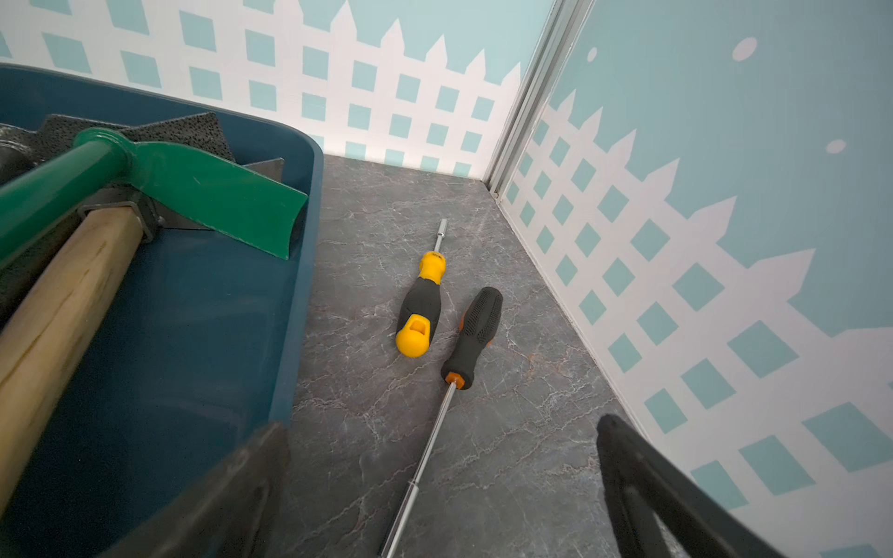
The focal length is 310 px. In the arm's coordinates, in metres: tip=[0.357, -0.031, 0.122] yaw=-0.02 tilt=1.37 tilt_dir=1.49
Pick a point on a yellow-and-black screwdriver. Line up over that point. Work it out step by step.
Yellow-and-black screwdriver: pixel (420, 308)
Going straight down, the gripper lands at: (379, 549)
Gap right in the picture ≈ 0.003 m
Gap up in the picture ≈ 0.129 m
Picture right, in the arm's axes = (cos(yaw), sin(yaw)) = (cos(-0.02), sin(-0.02)) = (1.000, -0.020)
Picture up, in the arm's axes = (-sin(yaw), cos(yaw)) = (0.020, 1.000)
Move = gap right × picture right + gap up × picture up = 0.003 × (1.000, -0.020) + 0.129 × (0.020, 1.000) = (0.006, 0.129) m
Goal = tip + move = (0.357, -0.031) + (0.006, 0.129) = (0.363, 0.098) m
Length of the move = √(0.006² + 0.129²) = 0.129 m
Lined up before moving (within 0.02 m)? 0.129 ≥ 0.02, so no
